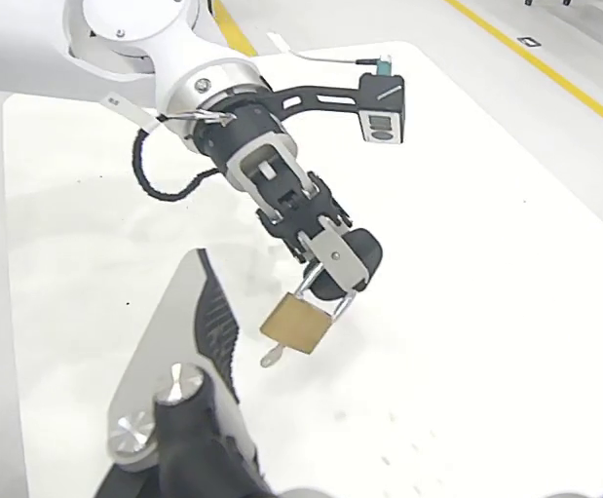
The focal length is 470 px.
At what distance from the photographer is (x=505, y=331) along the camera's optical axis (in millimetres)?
414

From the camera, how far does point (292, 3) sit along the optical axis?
2610 mm

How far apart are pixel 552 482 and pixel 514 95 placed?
6.982 feet

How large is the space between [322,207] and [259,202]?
0.144ft

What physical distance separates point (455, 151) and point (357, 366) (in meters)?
0.33

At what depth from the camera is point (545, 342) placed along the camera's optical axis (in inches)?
15.84

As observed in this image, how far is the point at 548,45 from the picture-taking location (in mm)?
2403

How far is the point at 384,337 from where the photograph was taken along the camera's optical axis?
42.1 centimetres

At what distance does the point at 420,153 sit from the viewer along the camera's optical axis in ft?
1.92

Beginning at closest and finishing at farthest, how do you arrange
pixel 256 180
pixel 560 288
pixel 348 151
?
pixel 256 180, pixel 560 288, pixel 348 151

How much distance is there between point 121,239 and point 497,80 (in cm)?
214.9

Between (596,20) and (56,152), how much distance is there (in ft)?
11.11

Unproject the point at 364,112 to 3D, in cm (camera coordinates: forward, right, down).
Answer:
(34.2, 4.8, -10.3)

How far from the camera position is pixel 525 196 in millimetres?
527

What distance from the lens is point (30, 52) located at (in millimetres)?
350

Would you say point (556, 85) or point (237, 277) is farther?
point (556, 85)

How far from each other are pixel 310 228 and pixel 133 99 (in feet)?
0.59

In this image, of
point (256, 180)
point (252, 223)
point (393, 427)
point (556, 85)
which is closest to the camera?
point (256, 180)

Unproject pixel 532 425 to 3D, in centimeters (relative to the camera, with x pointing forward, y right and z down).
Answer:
(35.7, 18.9, 14.8)

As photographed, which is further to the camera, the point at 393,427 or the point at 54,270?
the point at 54,270

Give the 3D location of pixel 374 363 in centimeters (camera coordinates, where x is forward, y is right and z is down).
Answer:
(40.6, 6.5, 9.9)

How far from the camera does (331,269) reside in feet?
1.05
